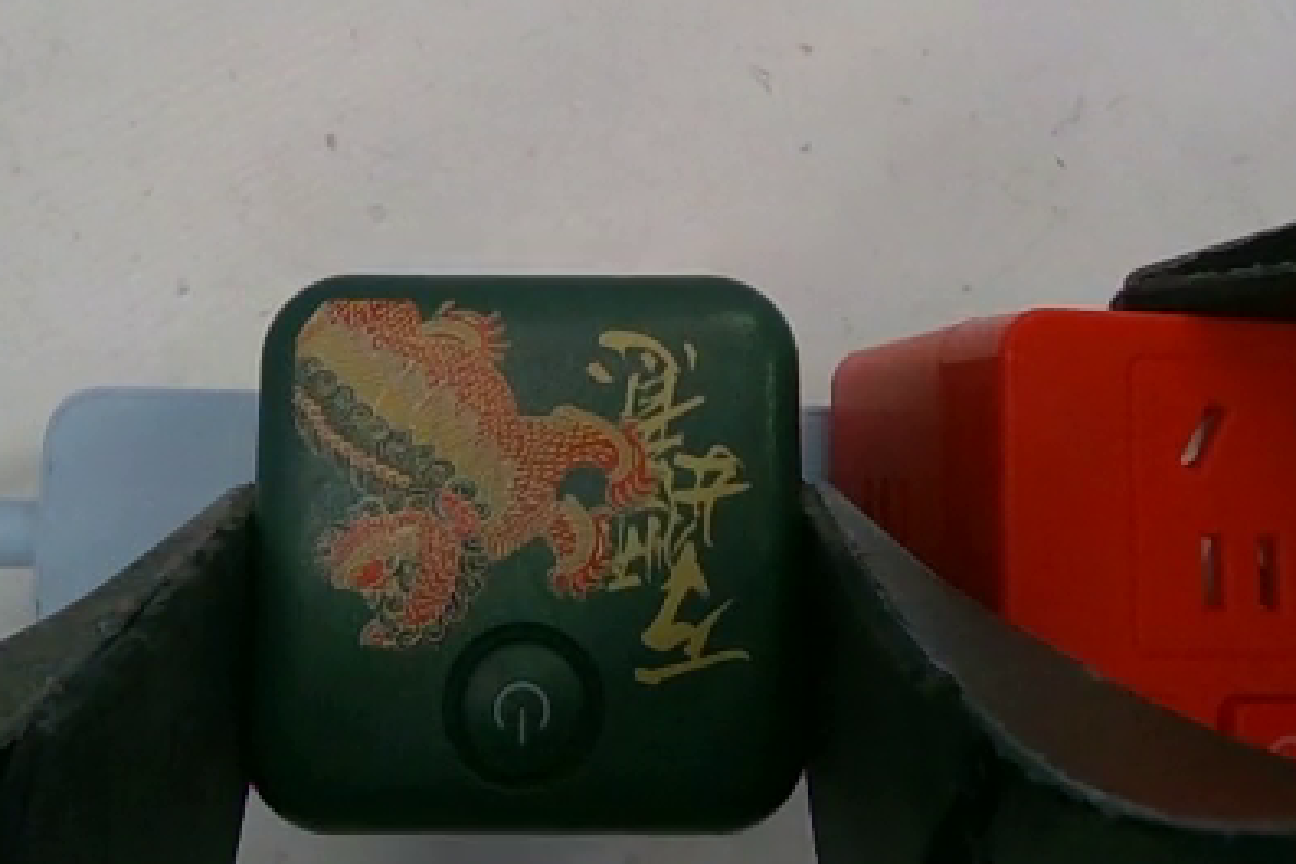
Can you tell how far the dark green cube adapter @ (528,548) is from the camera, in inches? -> 5.0 in
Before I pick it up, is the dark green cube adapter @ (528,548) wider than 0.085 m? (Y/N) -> N
